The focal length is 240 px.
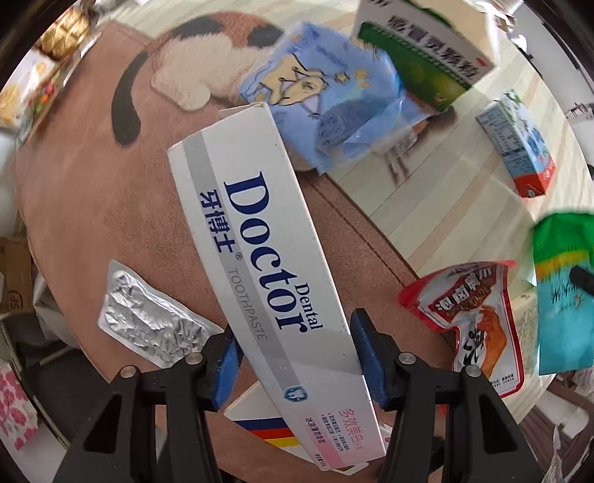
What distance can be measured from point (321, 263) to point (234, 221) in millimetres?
32

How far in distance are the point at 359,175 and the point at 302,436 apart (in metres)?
0.154

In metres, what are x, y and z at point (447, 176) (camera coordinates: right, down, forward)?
(0.104, -0.046, 0.133)

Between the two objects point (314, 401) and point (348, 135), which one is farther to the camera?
point (348, 135)

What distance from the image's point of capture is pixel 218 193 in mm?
72

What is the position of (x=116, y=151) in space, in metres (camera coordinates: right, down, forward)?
(-0.151, -0.078, 0.141)

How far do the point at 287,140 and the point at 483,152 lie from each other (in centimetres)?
15.4

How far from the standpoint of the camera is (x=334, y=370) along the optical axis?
0.271 feet

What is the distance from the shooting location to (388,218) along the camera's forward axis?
13.7 cm

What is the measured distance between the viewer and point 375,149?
0.136 metres

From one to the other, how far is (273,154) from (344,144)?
0.270ft

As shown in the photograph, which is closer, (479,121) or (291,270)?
(291,270)

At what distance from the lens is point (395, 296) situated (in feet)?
0.463

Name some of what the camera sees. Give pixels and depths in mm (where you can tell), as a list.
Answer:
- green medicine box (424,42)
- blue wrapper (328,96): 129 mm
- brown mat (88,207)
- silver foil pack (153,317): 149 mm
- white Dental Doctor toothpaste box (259,237): 75 mm
- cat-shaped rug (206,58)

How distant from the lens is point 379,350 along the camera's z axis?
0.244ft

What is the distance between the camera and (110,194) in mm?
143

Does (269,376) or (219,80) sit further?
(219,80)

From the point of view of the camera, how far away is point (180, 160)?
0.232ft
